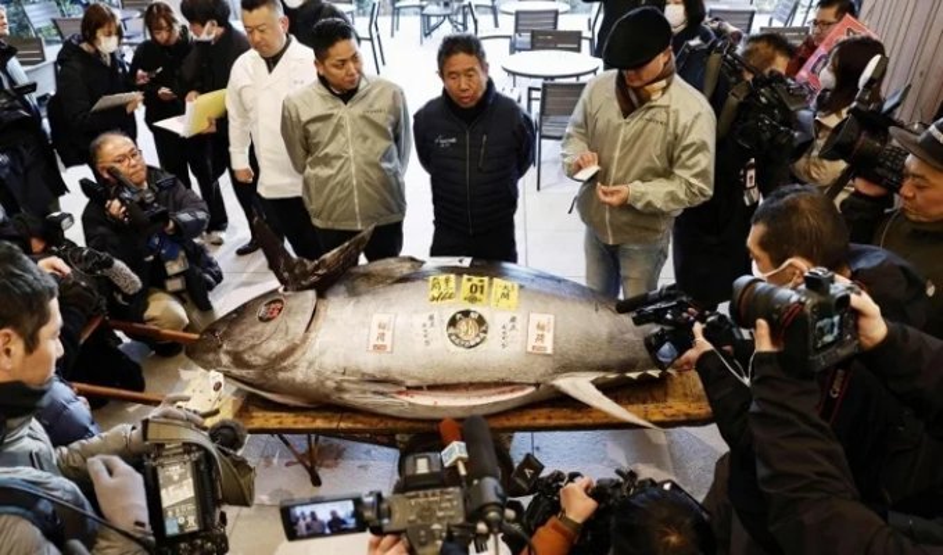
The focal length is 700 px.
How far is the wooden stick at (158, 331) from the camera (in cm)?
300.2
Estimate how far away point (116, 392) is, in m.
2.639
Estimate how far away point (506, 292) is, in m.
2.395
